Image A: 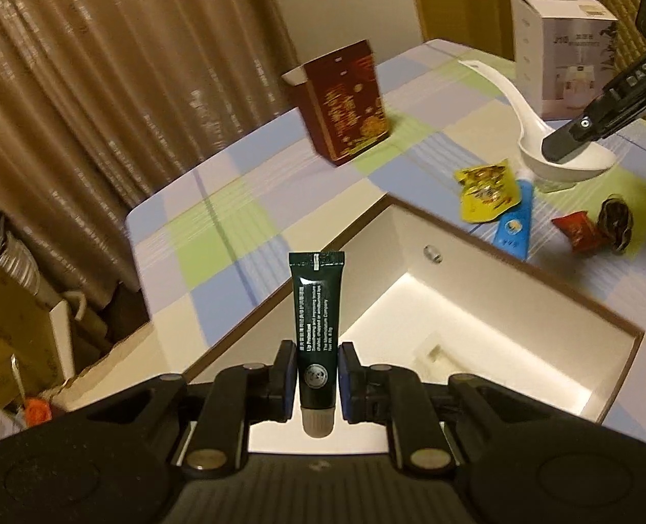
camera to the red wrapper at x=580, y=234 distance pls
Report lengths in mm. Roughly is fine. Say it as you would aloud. Three hundred forty-nine millimetres.
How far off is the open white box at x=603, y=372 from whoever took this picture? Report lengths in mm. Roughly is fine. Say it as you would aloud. Two hundred thirty-eight millimetres.
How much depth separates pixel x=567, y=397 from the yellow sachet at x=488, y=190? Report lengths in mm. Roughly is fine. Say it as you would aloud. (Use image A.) One hundred sixty millimetres.
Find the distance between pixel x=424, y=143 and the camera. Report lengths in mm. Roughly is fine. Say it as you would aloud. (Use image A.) Five hundred fifty-two millimetres.
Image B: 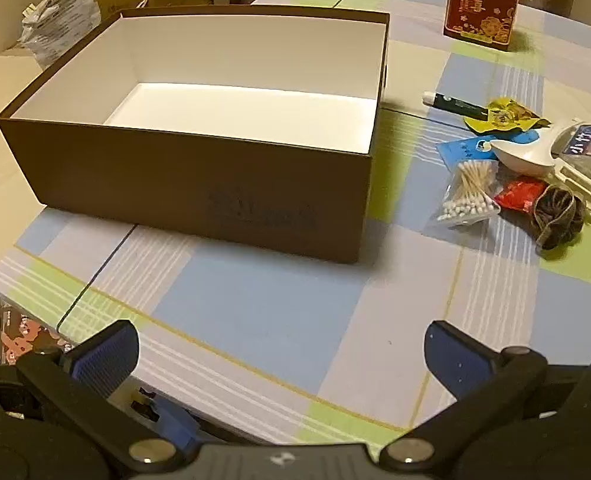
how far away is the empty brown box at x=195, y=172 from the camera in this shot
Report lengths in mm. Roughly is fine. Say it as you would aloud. Three hundred twenty-eight millimetres.
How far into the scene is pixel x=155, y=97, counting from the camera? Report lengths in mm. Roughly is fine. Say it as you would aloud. Five hundred forty-six millimetres.
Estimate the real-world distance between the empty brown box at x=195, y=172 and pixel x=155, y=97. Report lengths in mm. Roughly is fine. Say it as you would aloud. Two hundred eighty millimetres.
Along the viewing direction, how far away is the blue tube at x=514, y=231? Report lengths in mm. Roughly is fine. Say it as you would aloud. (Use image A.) Three hundred ninety-seven millimetres.
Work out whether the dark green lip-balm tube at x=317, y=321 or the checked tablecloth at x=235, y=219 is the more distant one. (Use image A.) The checked tablecloth.
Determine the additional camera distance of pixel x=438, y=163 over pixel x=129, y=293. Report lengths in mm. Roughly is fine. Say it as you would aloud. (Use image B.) Eighty-eight millimetres.
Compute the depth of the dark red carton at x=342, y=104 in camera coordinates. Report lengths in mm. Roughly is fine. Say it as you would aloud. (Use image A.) Five hundred three millimetres.
